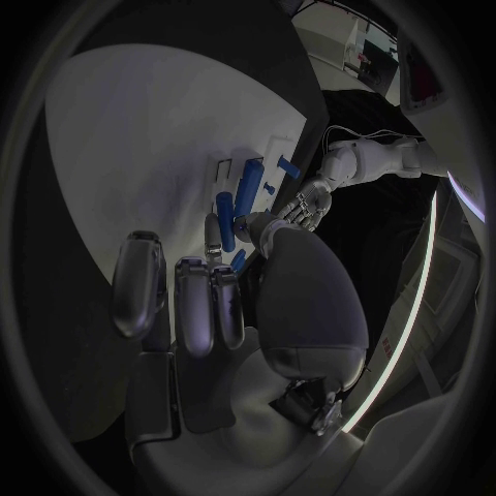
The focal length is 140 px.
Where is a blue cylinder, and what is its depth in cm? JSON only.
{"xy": [253, 171], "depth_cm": 14.0}
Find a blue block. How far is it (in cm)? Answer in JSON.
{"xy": [293, 171], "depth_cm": 22.6}
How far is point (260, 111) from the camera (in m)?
0.13
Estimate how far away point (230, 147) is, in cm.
12.9
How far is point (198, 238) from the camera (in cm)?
17.2
